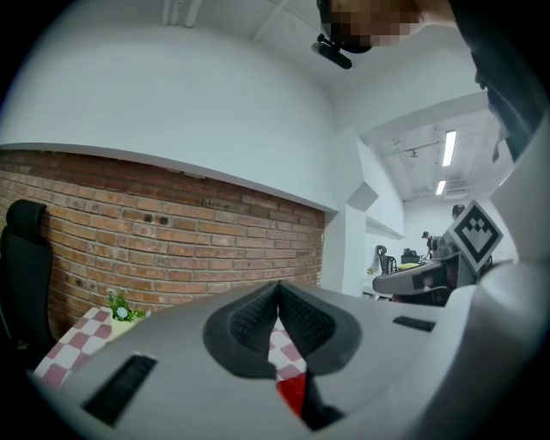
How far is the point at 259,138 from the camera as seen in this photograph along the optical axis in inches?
23.68

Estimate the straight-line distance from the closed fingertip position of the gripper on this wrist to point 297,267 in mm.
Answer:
811

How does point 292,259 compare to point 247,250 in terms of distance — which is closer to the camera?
point 247,250

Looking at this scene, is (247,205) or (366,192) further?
(366,192)

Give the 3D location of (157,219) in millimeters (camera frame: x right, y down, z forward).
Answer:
(-507, 1, 448)

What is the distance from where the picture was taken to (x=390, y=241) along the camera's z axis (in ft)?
8.340

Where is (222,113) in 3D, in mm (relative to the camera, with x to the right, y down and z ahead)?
(-252, -502, 492)

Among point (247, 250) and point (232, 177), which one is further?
point (247, 250)

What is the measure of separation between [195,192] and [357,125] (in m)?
1.435

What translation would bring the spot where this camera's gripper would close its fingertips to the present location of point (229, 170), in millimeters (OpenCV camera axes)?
(-198, -258, 399)

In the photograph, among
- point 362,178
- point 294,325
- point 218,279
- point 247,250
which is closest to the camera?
point 294,325

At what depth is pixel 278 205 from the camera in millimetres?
807

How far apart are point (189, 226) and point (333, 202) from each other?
93.0 cm

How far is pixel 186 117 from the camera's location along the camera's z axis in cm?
40.2

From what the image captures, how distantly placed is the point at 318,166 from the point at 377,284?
0.863m

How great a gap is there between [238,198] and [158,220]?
394mm

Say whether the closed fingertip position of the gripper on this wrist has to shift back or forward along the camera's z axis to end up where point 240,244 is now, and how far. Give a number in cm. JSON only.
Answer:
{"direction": "forward", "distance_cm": 54.3}

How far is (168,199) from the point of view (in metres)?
0.477

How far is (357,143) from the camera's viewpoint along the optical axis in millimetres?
850

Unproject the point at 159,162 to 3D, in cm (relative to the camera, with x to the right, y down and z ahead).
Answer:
(-46.2, -22.6, 39.2)

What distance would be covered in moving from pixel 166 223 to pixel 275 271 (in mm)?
629

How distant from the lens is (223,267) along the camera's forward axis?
59.3 centimetres

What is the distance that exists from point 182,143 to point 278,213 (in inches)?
23.95

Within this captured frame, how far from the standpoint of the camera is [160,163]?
15.72 inches

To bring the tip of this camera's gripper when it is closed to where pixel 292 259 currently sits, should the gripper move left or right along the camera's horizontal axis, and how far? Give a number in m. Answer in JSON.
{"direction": "right", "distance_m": 0.107}

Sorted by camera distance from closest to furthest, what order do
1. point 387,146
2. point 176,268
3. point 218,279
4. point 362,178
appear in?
1. point 176,268
2. point 218,279
3. point 362,178
4. point 387,146

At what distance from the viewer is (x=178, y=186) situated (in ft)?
1.655
